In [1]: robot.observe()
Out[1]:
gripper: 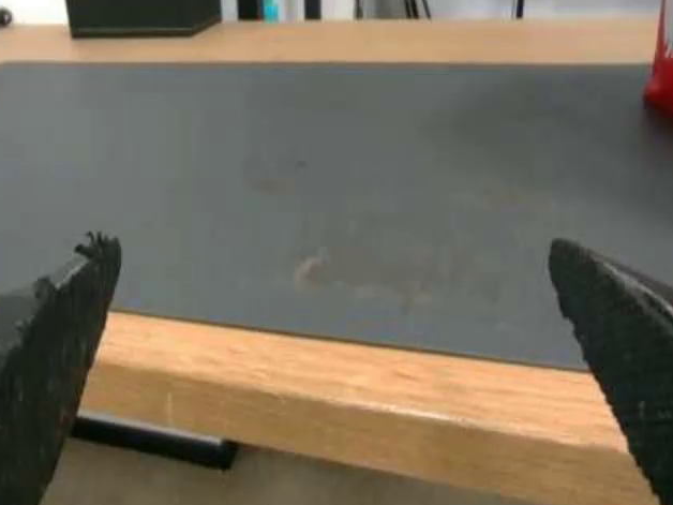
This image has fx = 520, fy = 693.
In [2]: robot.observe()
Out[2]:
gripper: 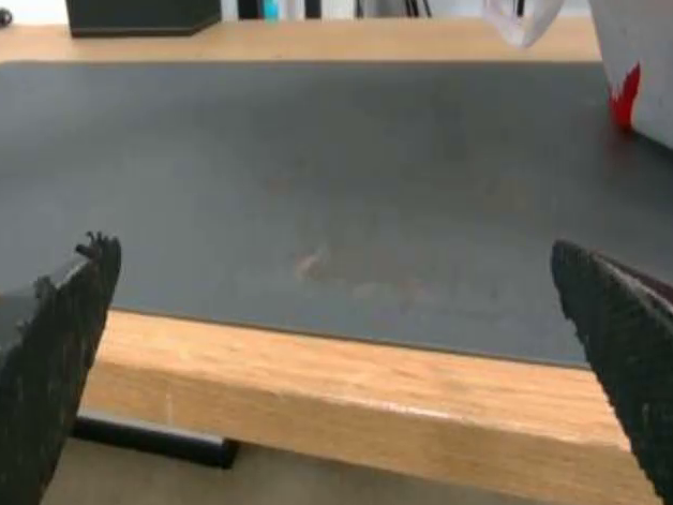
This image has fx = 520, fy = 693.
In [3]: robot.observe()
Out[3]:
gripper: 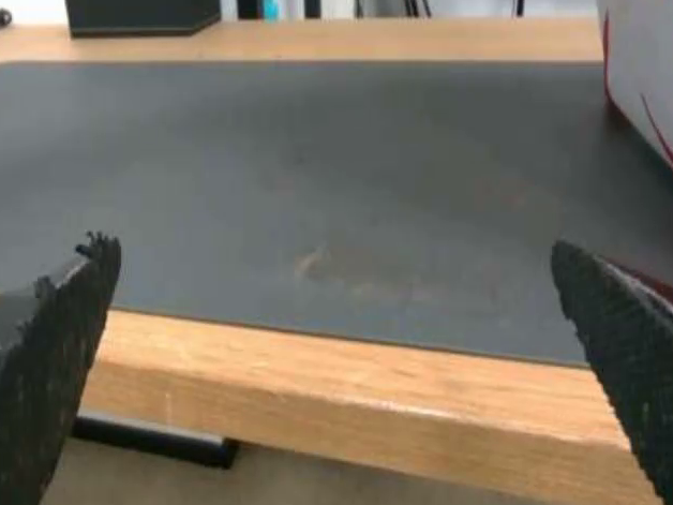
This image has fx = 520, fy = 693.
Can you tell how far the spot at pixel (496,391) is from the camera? About 21.7 centimetres.
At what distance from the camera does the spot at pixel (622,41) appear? About 33.7 centimetres.
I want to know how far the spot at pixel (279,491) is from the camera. About 117.3 centimetres.
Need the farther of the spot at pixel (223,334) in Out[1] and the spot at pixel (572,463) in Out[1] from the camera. The spot at pixel (223,334) in Out[1].
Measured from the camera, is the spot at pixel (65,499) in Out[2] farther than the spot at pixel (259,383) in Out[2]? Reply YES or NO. YES.
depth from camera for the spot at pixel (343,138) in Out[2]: About 41.4 centimetres.
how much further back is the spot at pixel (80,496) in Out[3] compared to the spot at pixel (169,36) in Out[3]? About 42.9 centimetres.
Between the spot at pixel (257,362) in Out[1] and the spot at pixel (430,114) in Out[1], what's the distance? About 28.0 centimetres.
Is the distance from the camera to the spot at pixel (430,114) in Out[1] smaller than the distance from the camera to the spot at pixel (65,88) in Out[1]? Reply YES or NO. YES.
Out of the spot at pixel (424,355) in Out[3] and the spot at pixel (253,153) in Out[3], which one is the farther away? The spot at pixel (253,153) in Out[3].
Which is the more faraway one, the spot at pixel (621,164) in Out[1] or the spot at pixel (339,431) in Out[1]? The spot at pixel (621,164) in Out[1].
